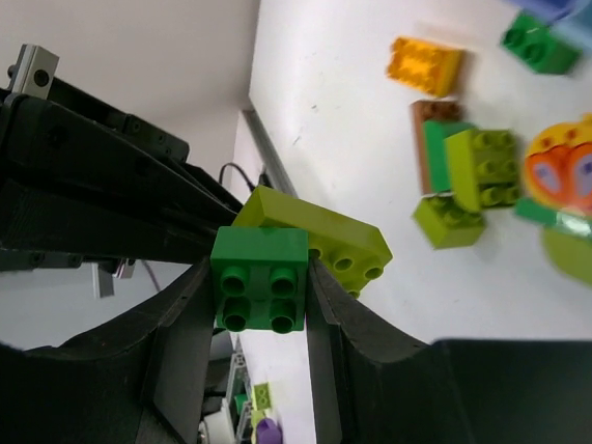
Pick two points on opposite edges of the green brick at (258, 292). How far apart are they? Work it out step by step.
True size: about 3.5 cm
Edges: (257, 328), (260, 228)
Apparent size = sqrt((260 - 257)^2 + (328 - 228)^2) = 100 px
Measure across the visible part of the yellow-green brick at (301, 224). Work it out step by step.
True size: about 6.3 cm
Edges: (252, 195), (382, 272)
Apparent size = sqrt((382 - 252)^2 + (272 - 195)^2) = 151 px
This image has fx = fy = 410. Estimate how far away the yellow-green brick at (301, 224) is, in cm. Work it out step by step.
Depth = focal length * true size / apparent size = 410 * 6.3 / 151 = 17.1 cm
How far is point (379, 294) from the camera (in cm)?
39.1
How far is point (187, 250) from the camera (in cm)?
19.8
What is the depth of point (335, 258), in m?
0.16
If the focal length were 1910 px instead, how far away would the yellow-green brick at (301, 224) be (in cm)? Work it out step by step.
Depth = focal length * true size / apparent size = 1910 * 6.3 / 151 = 79.7 cm
